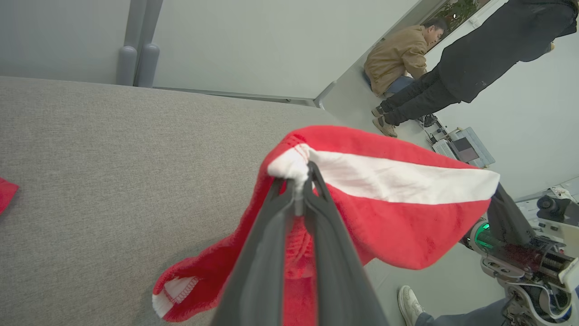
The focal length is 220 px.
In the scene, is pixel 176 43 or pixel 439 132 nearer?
pixel 176 43

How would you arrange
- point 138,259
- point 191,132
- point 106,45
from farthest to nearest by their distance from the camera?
point 106,45
point 191,132
point 138,259

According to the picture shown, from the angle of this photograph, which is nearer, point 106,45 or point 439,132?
point 106,45

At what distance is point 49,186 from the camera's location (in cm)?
21.3

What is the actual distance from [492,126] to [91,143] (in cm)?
401.7

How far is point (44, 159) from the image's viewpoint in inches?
8.72

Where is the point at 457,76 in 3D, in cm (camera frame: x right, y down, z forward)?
(114.8, -54.5, 146.8)

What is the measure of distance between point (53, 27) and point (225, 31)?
376 mm

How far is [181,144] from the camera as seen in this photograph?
0.331m

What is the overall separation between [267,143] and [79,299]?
336mm

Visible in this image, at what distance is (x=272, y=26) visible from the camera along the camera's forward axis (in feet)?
2.236

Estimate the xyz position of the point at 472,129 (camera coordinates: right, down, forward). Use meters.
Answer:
(2.598, -0.379, 3.045)

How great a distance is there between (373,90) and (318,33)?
185.9 centimetres

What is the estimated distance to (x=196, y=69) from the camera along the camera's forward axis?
70.2cm

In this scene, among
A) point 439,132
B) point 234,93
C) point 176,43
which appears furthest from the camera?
point 439,132

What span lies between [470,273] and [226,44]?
7.159 ft

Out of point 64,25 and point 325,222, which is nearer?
point 325,222

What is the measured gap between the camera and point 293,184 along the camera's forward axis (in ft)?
0.282

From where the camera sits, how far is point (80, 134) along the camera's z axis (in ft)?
0.839

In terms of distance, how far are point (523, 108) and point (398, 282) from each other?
318.0cm

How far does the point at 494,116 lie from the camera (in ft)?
9.395

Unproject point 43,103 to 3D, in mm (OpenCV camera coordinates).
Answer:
(-296, -64, 250)

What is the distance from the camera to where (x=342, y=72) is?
1.122 m
